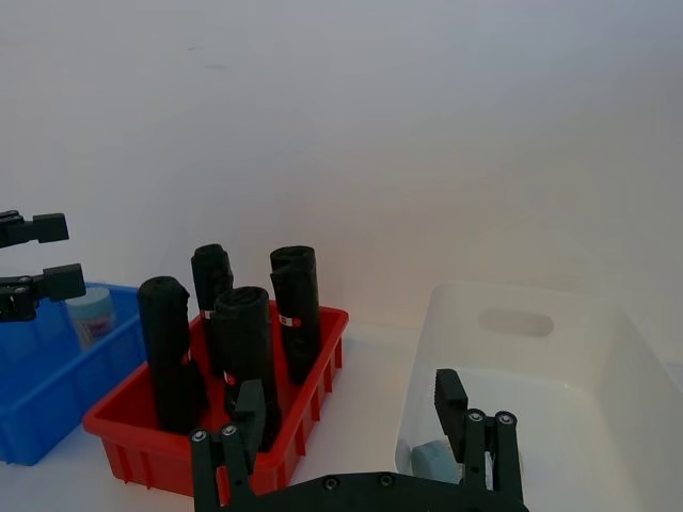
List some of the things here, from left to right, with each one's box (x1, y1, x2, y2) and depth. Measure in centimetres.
1. blue plastic bin: [0, 285, 145, 465], 39.3 cm
2. light blue lid jar: [65, 287, 115, 349], 51.7 cm
3. red plastic basket: [83, 302, 348, 496], 38.2 cm
4. white plastic bin: [396, 283, 683, 512], 40.7 cm

